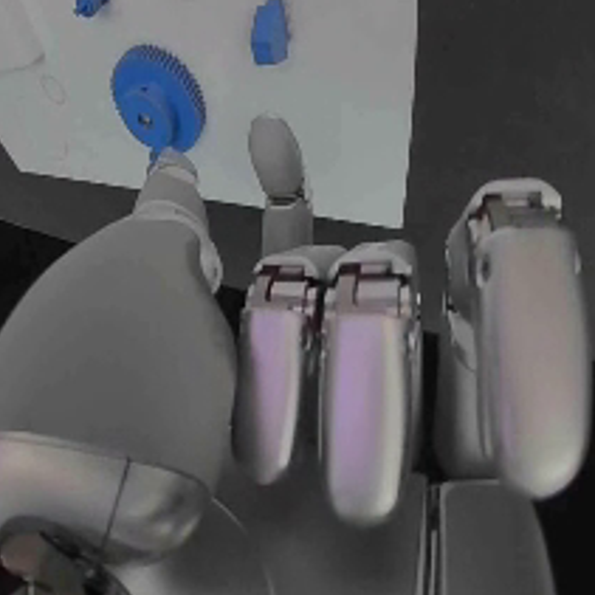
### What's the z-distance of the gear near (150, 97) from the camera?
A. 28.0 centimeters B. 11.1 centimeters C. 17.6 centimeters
C

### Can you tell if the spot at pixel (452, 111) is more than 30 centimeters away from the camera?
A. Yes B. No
B

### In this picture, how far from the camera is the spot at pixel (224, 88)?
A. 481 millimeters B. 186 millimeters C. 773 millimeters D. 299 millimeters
B

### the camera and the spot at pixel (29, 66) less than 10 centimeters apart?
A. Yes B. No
B

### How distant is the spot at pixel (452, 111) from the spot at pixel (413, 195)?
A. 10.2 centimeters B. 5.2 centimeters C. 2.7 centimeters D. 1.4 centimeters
B

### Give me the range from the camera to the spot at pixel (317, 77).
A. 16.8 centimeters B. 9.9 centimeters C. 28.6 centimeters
A

